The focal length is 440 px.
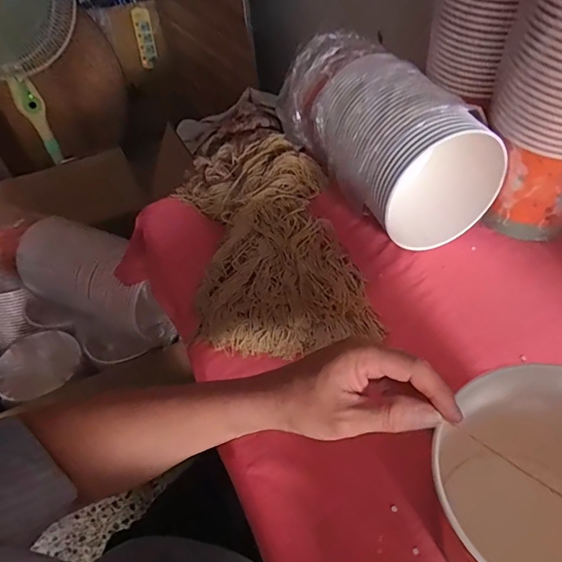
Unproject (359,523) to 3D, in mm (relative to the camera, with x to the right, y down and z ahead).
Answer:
(70, 217, 368)

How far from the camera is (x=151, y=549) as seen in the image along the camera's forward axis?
1.792 feet

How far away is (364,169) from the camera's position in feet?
1.798

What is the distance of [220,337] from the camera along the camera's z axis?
51.6cm

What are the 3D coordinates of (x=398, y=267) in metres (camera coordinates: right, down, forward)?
(0.157, -0.017, 0.579)

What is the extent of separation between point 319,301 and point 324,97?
320 mm

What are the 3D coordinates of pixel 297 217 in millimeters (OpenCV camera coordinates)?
(23, -78, 561)

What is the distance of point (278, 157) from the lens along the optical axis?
658 millimetres

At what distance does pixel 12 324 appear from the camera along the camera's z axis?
3.499 ft

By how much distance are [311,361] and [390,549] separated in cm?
18.3

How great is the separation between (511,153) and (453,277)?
0.529 feet

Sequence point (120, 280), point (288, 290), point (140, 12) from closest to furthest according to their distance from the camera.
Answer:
1. point (288, 290)
2. point (120, 280)
3. point (140, 12)

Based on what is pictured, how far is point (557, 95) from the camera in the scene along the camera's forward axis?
45.6 centimetres

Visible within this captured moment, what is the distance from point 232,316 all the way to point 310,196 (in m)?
0.233

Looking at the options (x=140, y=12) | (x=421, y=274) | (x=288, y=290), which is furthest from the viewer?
(x=140, y=12)

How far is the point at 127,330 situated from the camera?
85.2cm

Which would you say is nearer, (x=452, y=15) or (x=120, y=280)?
(x=452, y=15)

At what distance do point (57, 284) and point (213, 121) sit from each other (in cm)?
63.6

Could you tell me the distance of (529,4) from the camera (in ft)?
1.577

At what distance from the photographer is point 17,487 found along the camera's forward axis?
317mm

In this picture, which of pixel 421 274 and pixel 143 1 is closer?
pixel 421 274

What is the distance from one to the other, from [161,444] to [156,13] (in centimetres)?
214.7

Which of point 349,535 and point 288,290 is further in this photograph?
point 288,290
